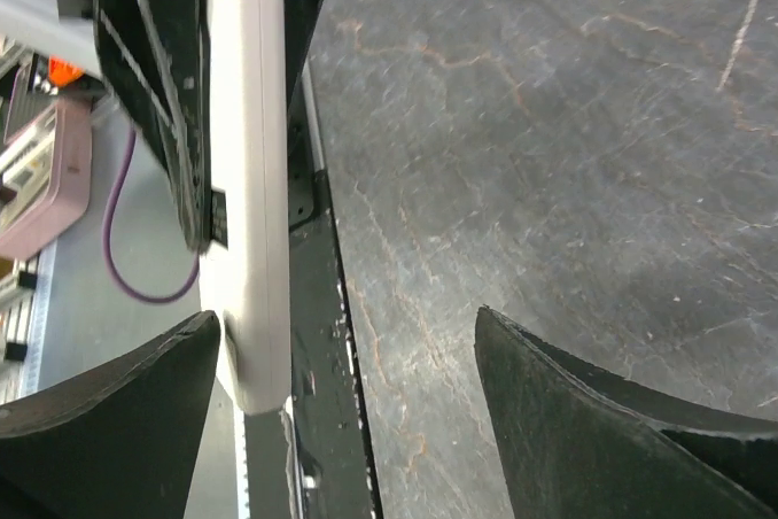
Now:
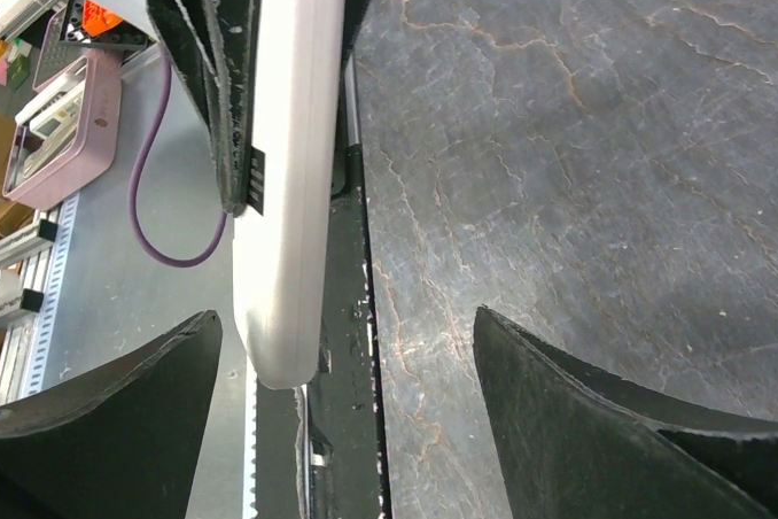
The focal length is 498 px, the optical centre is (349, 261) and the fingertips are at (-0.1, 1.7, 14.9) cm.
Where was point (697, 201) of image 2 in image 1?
[643, 195]
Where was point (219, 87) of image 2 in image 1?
[177, 138]
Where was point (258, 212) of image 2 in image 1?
[223, 246]
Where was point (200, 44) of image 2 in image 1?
[155, 99]
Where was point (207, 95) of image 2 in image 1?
[164, 147]
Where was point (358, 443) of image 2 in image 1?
[347, 462]
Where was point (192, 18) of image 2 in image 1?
[147, 77]
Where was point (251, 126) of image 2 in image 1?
[209, 169]
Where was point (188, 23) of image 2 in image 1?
[143, 82]
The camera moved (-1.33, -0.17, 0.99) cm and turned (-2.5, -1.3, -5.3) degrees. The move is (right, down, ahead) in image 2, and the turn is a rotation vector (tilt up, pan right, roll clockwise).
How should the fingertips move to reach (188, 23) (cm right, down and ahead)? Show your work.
Same point in image 1: (143, 82)
Lens distortion: too large to triangulate
Depth by eye ≈ 14.6 cm
Right of the camera = (x - centre x) × depth / focal length = (188 - 349) × 14.6 / 498 = -4.7 cm
Down from the camera = (y - centre y) × depth / focal length = (23 - 261) × 14.6 / 498 = -7.0 cm
From the fingertips = (right, down, depth) - fingertips = (-4.7, -7.0, 14.6) - (-0.1, 1.7, 14.9) = (-4.6, -8.7, -0.3) cm
Between the fingers? no
